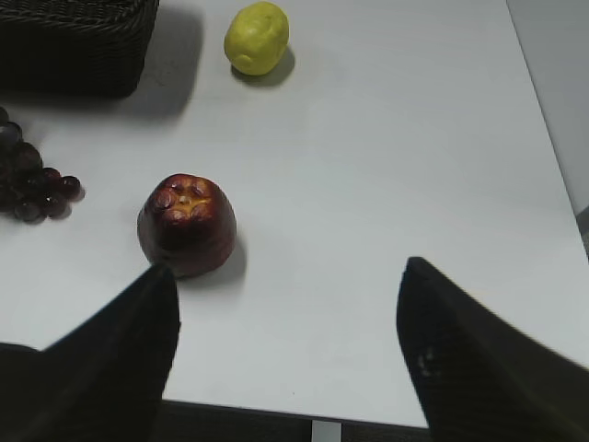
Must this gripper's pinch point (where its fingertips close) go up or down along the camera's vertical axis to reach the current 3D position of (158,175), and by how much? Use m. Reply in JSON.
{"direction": "up", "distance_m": 0.050}

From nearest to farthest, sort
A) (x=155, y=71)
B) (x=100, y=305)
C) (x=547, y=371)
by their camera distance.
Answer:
1. (x=547, y=371)
2. (x=100, y=305)
3. (x=155, y=71)

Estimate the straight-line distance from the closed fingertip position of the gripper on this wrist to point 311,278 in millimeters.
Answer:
232

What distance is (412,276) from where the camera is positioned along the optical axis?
0.109 m

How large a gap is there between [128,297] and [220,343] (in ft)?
0.765

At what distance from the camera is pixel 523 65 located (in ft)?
1.700

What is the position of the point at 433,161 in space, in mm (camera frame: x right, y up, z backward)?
(129, 40, -428)

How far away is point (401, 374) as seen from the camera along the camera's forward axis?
12.43 inches

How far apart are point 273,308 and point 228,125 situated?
7.26 inches

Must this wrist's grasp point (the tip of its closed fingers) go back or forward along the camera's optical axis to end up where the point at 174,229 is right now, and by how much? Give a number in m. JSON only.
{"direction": "forward", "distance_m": 0.162}

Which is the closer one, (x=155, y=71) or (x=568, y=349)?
(x=568, y=349)

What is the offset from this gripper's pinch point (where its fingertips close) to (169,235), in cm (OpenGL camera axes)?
(-7.9, 0.6, -16.5)

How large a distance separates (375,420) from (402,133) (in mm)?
262

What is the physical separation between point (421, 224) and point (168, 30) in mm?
342

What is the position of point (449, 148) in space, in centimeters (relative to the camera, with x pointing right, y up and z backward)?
(14.8, 5.4, -43.9)

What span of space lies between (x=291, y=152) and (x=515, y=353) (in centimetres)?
35.2

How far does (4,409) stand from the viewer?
2.42 inches

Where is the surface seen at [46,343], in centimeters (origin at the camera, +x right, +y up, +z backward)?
(-16.8, -9.4, -30.5)

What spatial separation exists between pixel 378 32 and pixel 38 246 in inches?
16.41

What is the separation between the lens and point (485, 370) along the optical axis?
7.4 cm

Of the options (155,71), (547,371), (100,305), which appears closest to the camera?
(547,371)

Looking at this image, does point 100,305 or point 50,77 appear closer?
point 100,305

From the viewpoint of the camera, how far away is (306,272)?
0.353m

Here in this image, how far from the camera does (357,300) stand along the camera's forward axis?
13.52 inches

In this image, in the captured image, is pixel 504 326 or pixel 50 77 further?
pixel 50 77

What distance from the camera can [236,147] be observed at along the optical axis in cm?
41.5

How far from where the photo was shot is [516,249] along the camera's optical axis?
0.383 meters
